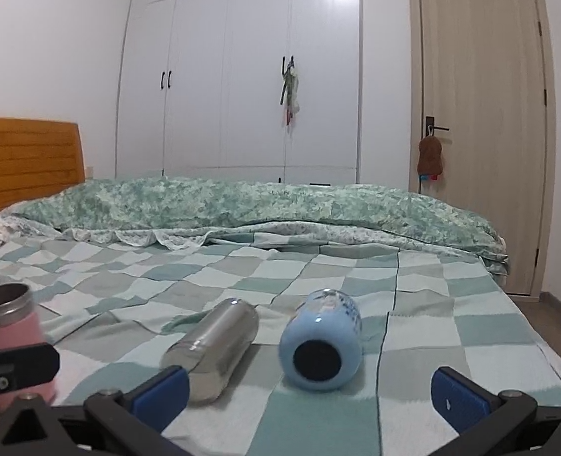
### At what distance from the camera does the spot at (x=95, y=425) appear?
Options: 3.8 cm | 7.2 cm | 13.7 cm
7.2 cm

### Report the depth value at the spot at (x=190, y=10).
Options: 228.8 cm | 60.1 cm | 446.4 cm | 117.3 cm
228.8 cm

### How far away does the spot at (x=147, y=131) sit from the point where this was shot?
Options: 882.9 cm | 248.1 cm | 1665.5 cm | 468.0 cm
248.1 cm

